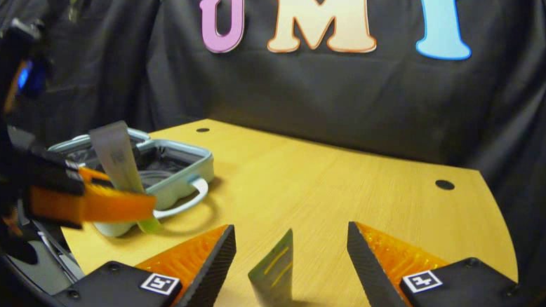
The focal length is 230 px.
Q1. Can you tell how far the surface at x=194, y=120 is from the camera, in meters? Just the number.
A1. 0.981

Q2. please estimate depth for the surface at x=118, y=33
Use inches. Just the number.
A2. 29.1

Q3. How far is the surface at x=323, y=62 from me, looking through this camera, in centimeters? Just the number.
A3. 61.9

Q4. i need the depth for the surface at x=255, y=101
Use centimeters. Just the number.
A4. 78.3

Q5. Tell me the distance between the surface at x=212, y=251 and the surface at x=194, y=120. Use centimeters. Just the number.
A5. 95.0

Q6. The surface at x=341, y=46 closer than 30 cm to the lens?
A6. No.

